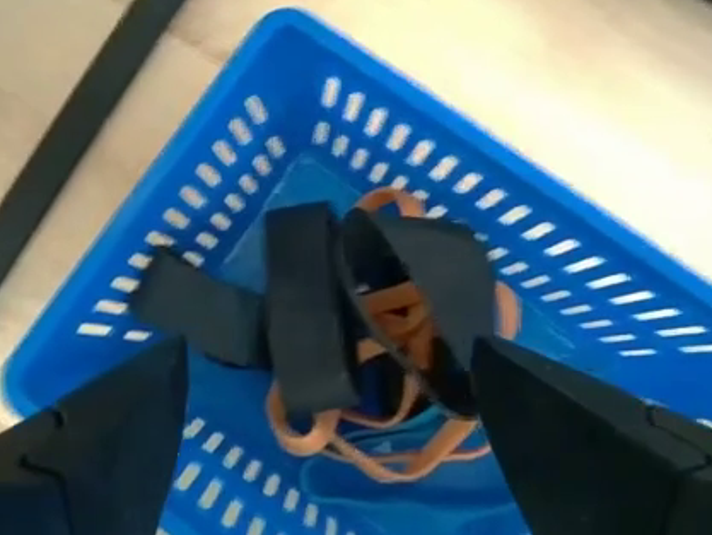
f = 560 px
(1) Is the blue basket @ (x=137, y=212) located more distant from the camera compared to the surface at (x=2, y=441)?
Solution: yep
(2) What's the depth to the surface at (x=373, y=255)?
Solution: 154 mm
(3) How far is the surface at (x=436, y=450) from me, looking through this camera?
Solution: 152 mm
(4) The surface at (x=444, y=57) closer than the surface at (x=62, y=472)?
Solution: nope
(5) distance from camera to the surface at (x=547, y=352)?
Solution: 181 mm
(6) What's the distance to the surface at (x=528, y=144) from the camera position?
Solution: 190 mm
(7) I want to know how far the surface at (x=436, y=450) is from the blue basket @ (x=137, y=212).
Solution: 98 mm
